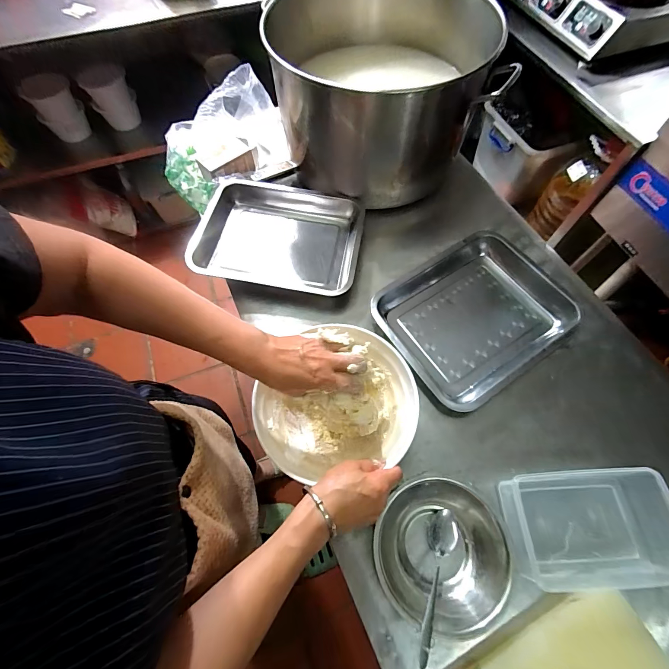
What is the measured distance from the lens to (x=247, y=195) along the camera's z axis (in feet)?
2.265

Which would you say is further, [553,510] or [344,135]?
[344,135]

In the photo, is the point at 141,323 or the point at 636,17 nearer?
the point at 141,323

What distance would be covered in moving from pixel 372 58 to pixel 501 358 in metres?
0.717

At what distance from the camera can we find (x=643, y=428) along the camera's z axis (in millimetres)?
501

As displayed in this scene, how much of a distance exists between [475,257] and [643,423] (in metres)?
0.367

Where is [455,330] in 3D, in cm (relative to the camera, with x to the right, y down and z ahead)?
(21.3, -0.7, 59.6)

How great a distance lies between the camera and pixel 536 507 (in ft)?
1.551

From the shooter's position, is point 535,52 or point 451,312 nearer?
point 451,312

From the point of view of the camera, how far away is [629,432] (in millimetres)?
499

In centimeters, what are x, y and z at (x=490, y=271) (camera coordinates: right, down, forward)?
(29.3, -11.8, 63.7)

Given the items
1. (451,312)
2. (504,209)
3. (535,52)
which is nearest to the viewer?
(451,312)

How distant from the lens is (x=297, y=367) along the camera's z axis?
38.0 cm

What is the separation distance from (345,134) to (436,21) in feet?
1.030

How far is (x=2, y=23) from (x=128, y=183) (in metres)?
0.591

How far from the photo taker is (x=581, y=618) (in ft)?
1.380

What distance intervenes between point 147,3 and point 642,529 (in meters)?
1.817

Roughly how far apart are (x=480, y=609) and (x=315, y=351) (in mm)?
358

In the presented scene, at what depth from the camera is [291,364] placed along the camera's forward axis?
0.380 m

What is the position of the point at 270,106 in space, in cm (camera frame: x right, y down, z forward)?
(-13.8, -49.3, 73.5)

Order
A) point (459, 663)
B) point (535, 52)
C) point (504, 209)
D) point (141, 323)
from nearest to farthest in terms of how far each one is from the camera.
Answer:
point (141, 323) < point (459, 663) < point (504, 209) < point (535, 52)

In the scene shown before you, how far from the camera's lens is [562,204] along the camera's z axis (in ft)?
4.590

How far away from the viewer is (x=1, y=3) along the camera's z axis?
118.3 cm
